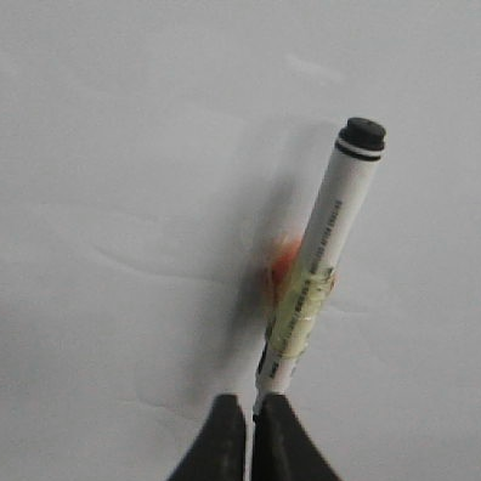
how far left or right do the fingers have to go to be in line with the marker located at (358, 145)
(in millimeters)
right 34 millimeters
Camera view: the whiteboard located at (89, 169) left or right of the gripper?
left
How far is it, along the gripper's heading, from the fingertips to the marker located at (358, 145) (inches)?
3.5 inches
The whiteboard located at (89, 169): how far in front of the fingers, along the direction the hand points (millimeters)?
87 millimeters
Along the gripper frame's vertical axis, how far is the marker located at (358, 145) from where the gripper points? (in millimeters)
up 42 millimeters
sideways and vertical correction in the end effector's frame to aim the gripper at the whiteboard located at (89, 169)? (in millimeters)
left 49 millimeters, up 35 millimeters
